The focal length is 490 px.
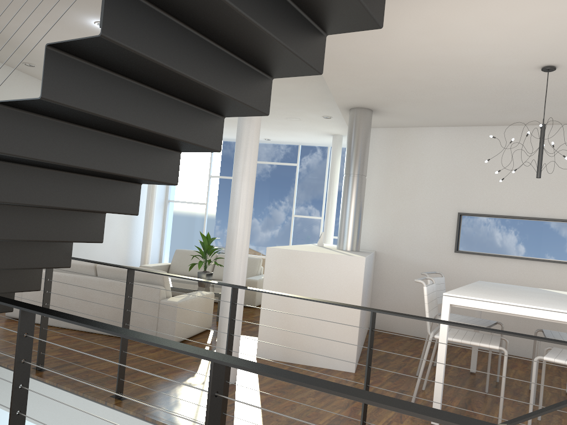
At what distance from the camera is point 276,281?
3713 millimetres

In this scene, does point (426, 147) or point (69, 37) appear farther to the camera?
point (426, 147)

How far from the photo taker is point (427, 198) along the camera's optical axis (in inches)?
202

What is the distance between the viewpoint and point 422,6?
8.26ft

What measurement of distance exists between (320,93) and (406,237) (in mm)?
1762

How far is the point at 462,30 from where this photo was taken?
2.75 metres

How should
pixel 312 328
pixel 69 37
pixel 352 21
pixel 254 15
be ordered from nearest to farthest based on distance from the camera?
pixel 254 15
pixel 352 21
pixel 312 328
pixel 69 37

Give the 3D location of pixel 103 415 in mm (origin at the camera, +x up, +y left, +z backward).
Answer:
(-1004, 952, -2592)

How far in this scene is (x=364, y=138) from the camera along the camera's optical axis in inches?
182

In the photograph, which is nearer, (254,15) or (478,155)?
(254,15)

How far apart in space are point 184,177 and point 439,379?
267 inches

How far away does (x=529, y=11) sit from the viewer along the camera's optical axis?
97.0 inches

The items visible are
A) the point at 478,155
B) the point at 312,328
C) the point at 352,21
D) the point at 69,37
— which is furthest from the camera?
the point at 478,155

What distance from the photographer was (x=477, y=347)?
3.86 metres

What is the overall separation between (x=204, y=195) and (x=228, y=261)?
571 centimetres

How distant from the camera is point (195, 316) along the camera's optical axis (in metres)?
4.16

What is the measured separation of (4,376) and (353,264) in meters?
2.39

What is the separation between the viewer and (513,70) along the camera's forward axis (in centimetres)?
329

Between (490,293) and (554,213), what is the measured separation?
82.6 inches

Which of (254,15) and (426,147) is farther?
(426,147)

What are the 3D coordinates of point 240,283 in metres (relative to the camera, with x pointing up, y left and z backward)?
(-0.36, 0.27, -3.07)

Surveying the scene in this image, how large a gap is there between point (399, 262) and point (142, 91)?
3.93 meters

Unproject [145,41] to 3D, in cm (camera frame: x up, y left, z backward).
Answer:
(57, 43, -152)
